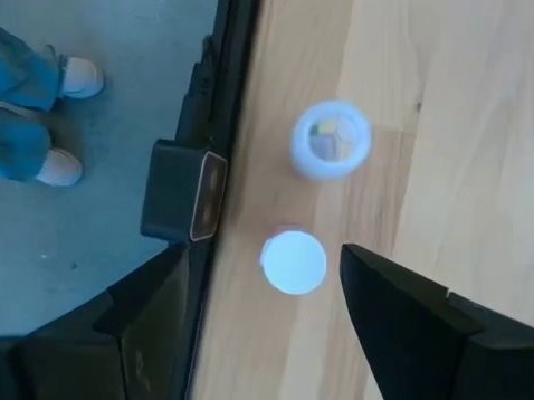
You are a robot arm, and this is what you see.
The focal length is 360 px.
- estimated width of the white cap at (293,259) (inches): 1.0
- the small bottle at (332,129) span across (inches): 1.2
